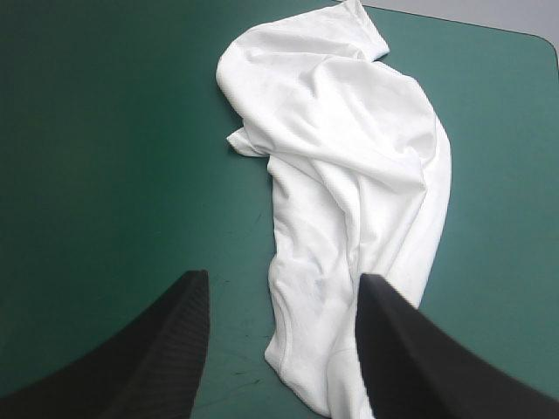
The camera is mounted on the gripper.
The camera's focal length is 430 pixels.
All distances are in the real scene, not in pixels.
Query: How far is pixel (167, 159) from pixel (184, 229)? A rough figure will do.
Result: Roughly 10 cm in a straight line.
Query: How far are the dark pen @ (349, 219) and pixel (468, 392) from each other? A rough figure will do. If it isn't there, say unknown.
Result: unknown
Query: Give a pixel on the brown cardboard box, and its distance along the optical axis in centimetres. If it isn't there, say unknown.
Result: unknown
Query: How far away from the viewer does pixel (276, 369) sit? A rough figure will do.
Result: Roughly 42 cm from the viewpoint.
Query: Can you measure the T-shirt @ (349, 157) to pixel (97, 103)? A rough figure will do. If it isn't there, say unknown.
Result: ~33 cm
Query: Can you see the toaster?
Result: No
